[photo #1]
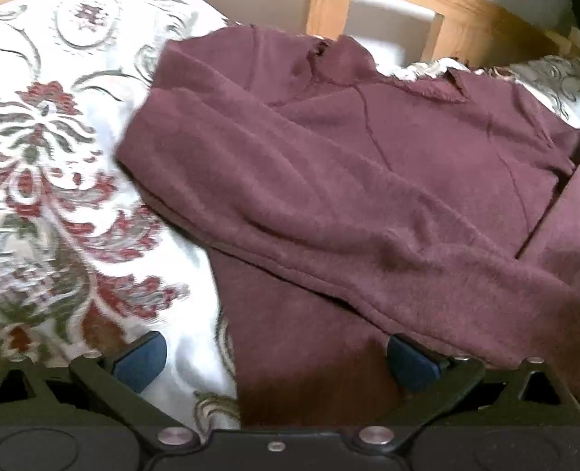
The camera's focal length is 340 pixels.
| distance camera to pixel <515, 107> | 0.321 meters |
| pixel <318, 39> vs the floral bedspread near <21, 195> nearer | the floral bedspread near <21, 195> |
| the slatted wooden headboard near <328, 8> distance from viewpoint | 0.320 meters |
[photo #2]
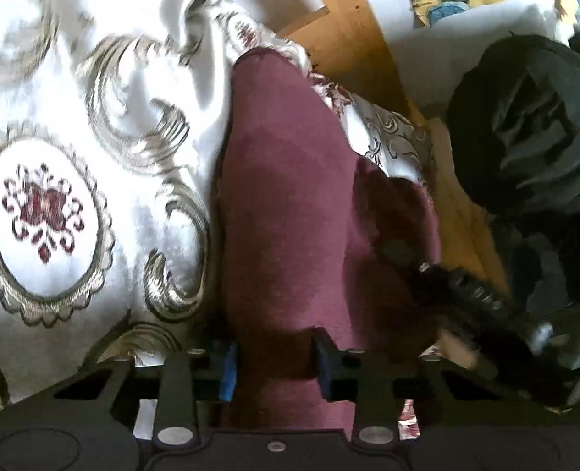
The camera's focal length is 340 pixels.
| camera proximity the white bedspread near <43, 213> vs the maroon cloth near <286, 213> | the white bedspread |
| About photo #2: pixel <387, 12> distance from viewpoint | 0.460 meters |
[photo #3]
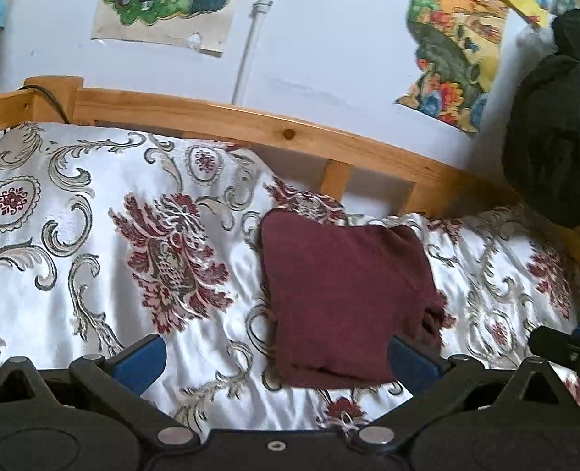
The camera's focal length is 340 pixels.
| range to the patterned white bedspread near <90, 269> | 0.269 meters |
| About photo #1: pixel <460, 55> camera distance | 0.410 meters |
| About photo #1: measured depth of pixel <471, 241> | 0.205 meters |
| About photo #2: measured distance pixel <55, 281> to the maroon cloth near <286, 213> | 0.102 meters |
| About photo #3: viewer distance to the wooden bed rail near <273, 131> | 0.572 meters |
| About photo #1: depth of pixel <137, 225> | 0.166 meters |
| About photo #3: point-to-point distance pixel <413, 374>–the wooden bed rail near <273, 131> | 0.517 meters |
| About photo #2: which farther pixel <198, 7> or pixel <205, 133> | pixel <198, 7> |
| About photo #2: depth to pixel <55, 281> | 0.100 meters |
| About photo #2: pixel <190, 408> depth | 0.068 meters |
